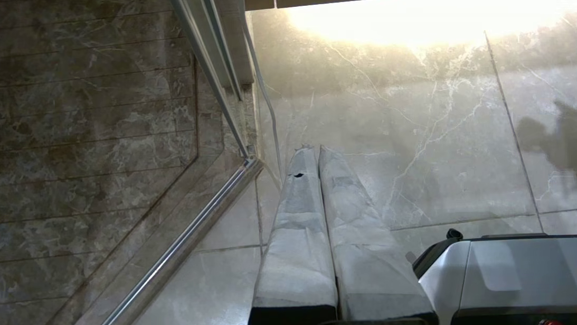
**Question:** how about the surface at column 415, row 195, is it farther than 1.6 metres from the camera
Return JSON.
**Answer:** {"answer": false}

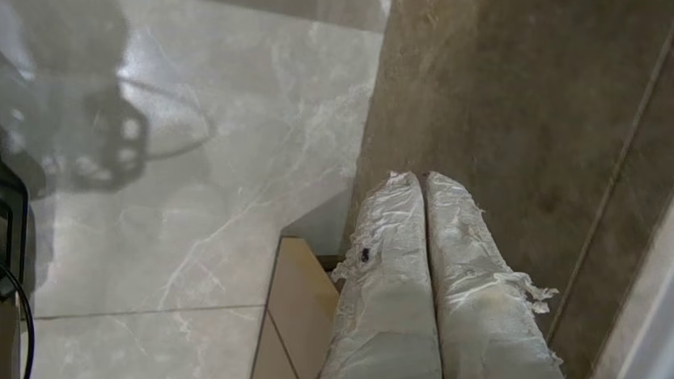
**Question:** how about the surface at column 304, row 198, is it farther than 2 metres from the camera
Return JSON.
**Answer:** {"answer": false}

